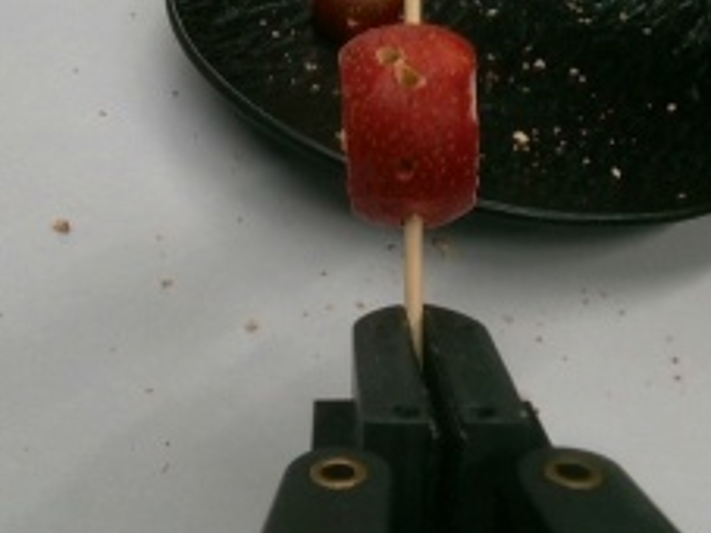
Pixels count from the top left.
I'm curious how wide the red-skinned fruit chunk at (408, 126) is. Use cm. 1.7 centimetres
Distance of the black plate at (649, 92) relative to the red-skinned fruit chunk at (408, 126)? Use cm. 17.2 centimetres
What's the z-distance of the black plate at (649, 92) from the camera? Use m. 0.223 metres
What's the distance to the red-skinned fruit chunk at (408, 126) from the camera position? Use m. 0.087 metres
